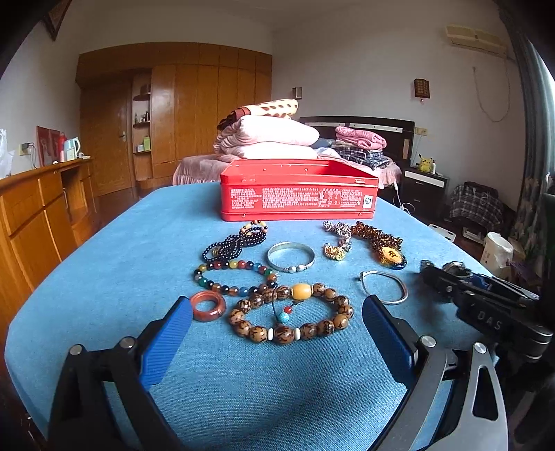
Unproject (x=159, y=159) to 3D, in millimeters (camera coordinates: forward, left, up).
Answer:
(2853, 1873, 1218)

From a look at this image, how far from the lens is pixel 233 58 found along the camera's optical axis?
109.40 inches

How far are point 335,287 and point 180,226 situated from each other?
0.230m

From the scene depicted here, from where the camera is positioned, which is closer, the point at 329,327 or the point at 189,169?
the point at 329,327

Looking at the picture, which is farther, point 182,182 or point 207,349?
point 182,182

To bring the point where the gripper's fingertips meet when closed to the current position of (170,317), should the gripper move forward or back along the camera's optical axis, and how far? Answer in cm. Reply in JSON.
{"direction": "back", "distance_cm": 4.9}

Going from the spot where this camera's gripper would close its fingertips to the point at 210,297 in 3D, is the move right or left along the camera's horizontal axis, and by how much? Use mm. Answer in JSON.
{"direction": "left", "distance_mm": 52}

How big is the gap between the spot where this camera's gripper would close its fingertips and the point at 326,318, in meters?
0.046

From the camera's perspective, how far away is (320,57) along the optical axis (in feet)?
8.085

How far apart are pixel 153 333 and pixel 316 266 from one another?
16.2 cm

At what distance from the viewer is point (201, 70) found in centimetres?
258.8

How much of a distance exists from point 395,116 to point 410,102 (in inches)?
11.62

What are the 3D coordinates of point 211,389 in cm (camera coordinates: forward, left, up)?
(9.1, 3.7, -8.4)

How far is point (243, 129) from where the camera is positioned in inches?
44.59

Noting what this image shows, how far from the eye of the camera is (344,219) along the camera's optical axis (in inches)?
12.67

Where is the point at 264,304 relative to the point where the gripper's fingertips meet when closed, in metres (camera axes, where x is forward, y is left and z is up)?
(0.027, 0.010, -0.017)

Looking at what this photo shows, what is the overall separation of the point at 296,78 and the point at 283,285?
3.995 metres

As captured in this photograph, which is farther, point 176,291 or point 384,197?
point 384,197

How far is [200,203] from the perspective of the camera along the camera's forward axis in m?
0.382

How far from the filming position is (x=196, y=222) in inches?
11.84

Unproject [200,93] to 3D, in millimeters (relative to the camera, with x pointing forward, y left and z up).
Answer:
(2789, 1281, 2377)

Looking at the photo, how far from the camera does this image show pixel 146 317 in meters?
0.133

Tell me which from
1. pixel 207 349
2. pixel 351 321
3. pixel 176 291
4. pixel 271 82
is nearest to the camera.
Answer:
pixel 207 349

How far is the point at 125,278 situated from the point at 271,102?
145.0 centimetres

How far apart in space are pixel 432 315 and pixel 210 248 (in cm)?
22.6

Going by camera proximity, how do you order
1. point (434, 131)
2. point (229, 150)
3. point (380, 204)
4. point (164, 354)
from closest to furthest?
point (164, 354) → point (380, 204) → point (229, 150) → point (434, 131)

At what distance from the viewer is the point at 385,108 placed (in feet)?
6.875
